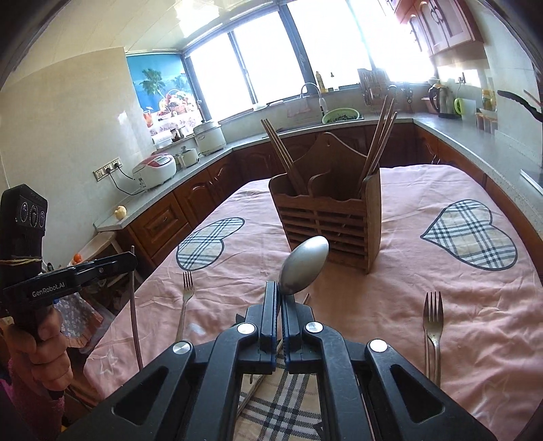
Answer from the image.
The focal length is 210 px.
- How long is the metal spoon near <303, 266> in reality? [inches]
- 1.5 inches
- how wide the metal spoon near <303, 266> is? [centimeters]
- 1.9 centimeters
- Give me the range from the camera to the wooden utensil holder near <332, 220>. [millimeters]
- 267 millimeters
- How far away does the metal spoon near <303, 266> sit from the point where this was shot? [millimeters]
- 106 millimeters
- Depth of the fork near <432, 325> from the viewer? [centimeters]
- 17.4 centimeters
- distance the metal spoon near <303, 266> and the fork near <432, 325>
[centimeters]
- 20.3 centimeters
